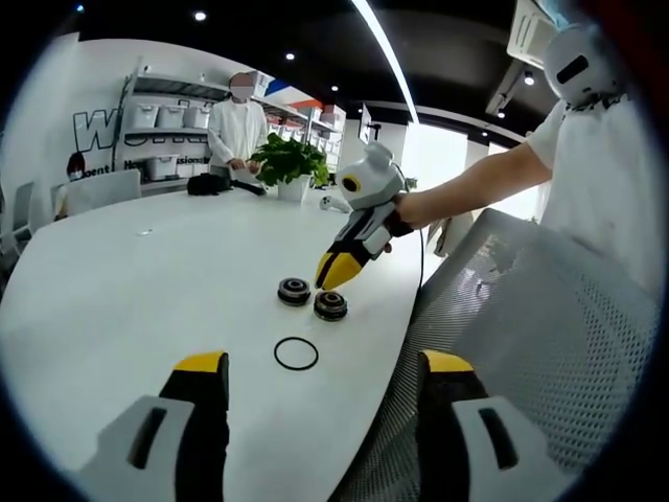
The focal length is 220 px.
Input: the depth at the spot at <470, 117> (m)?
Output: 3.361 meters
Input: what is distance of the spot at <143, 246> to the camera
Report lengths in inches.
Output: 13.5 inches
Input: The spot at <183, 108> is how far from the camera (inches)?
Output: 57.3 inches
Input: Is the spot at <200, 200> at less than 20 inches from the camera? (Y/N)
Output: N
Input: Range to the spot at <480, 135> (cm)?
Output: 407.1 centimeters
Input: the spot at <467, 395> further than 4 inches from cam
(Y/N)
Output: N
